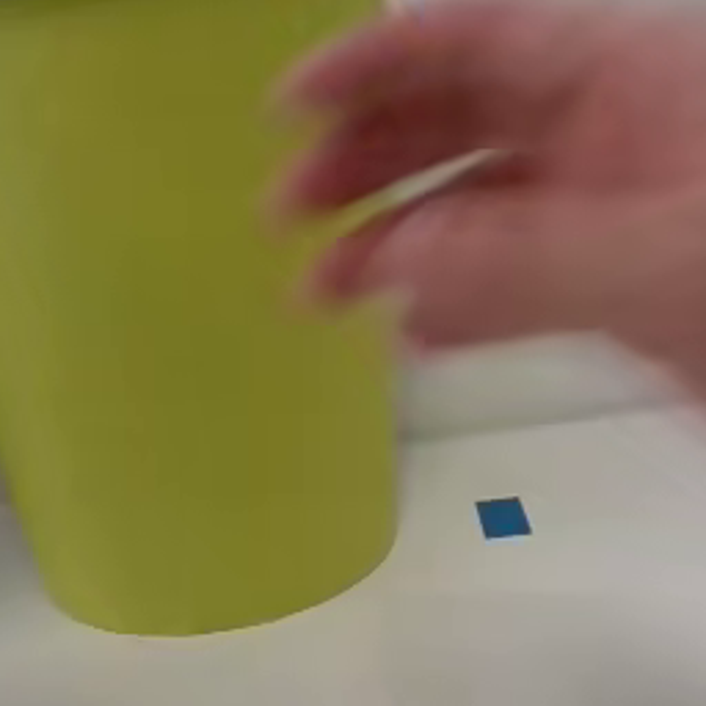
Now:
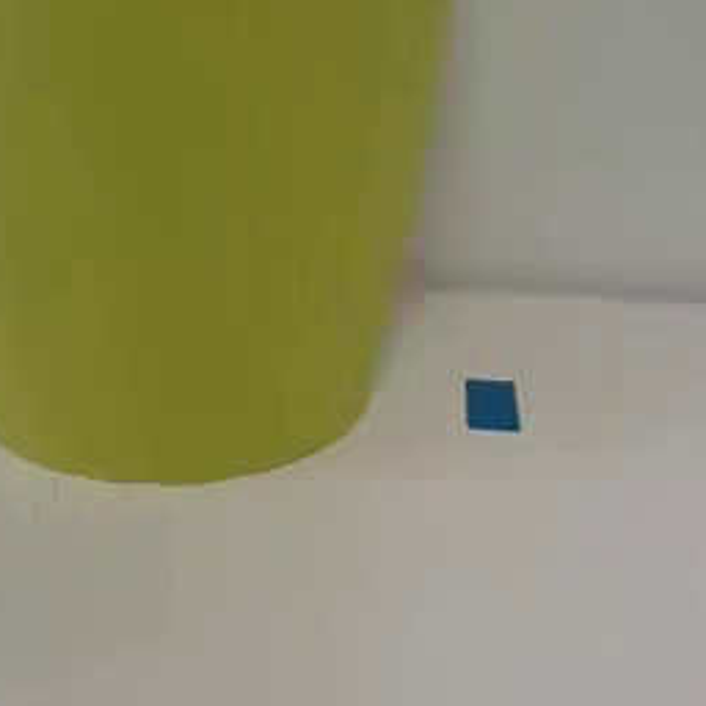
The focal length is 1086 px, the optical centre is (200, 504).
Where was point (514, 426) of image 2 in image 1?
[524, 530]
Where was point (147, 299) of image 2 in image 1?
[191, 468]
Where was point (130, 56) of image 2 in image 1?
[149, 280]
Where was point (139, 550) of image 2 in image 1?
[220, 680]
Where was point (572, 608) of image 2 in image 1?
[601, 657]
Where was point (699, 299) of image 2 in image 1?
[663, 407]
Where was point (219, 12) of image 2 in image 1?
[211, 235]
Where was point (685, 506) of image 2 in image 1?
[683, 564]
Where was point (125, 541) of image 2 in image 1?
[207, 677]
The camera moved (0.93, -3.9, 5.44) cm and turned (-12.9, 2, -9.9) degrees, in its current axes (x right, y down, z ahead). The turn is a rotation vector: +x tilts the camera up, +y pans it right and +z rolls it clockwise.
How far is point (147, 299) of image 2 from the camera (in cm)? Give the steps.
In image 1: (191, 468)
Lens distortion: small
Without the rotation = (191, 468) rotated by (12.9, -2, 9.9) degrees = (180, 214)
Disparity in y = 214 - 299 = -85 px
Pixels from centre = 214 - 504 = -290 px
Depth = (focal length * move down - pixels from centre * move ahead) / disparity = (1086 * (-3.9) - (-290) * 5.44) / (-85) = (-4235.4 - (-1577.6)) / (-85) = -2657.8 / (-85) = 31.3 cm
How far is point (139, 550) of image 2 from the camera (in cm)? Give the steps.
In image 1: (220, 680)
Lens distortion: small
Without the rotation = (220, 680) rotated by (12.9, -2, 9.9) degrees = (173, 433)
Disparity in y = 433 - 550 = -117 px
Pixels from centre = 433 - 504 = -71 px
Depth = (focal length * move down - pixels from centre * move ahead) / disparity = (1086 * (-3.9) - (-71) * 5.44) / (-117) = (-4235.4 - (-386.24)) / (-117) = -3849.16 / (-117) = 32.9 cm
